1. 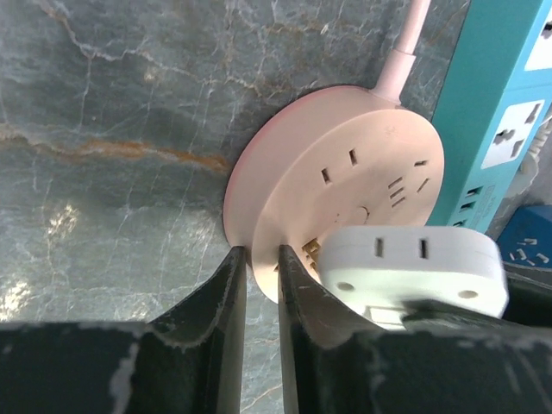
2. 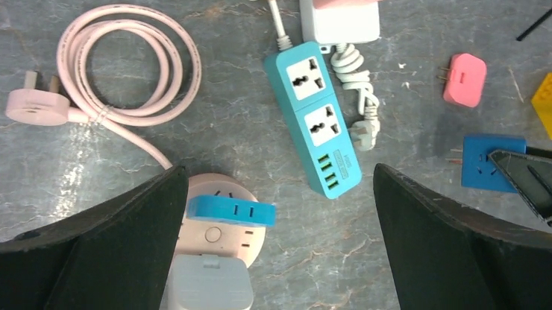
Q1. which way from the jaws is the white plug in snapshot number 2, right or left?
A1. left

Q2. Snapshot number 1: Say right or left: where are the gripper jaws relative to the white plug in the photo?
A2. left

